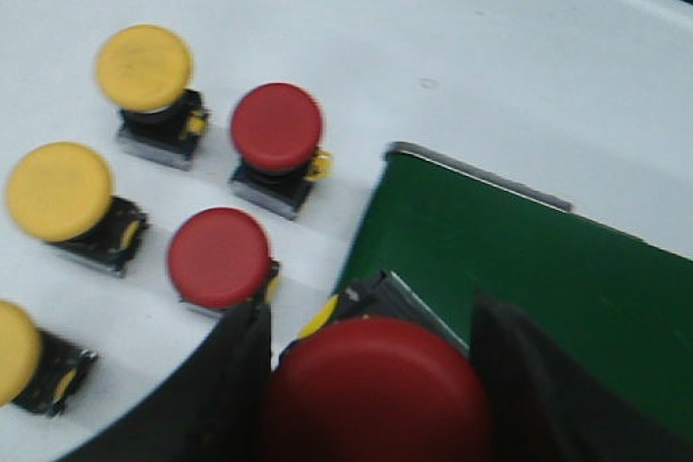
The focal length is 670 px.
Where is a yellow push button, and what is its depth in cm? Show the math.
Pixel: (60, 186)
Opposite edges: (38, 148), (80, 233)
Size in the image = √((80 - 38)² + (233 - 148)²) = 95 px
True size ≈ 3.7 cm
Distance = focal length × true size / size in the image = 670 × 3.7 / 95 = 26.1 cm
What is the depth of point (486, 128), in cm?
36.2
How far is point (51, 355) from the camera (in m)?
0.264
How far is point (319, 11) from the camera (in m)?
0.374
